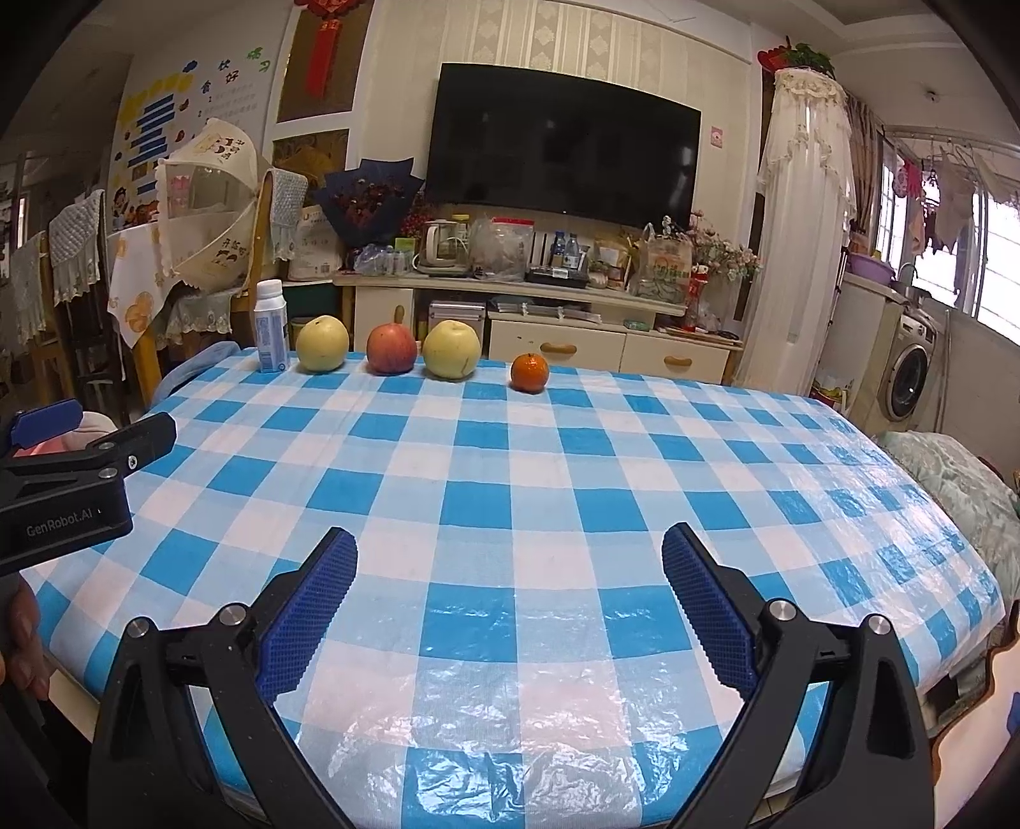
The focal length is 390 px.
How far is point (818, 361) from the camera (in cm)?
151.8
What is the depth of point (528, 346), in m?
1.551
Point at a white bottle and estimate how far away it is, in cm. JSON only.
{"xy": [271, 309], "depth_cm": 47.0}
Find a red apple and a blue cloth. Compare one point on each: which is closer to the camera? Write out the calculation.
Red apple: at (391, 349), depth ≈ 51.6 cm
Blue cloth: at (511, 666), depth ≈ 19.1 cm
Compare the depths: 19.1 < 51.6
Closer: blue cloth
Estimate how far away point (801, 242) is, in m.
1.261
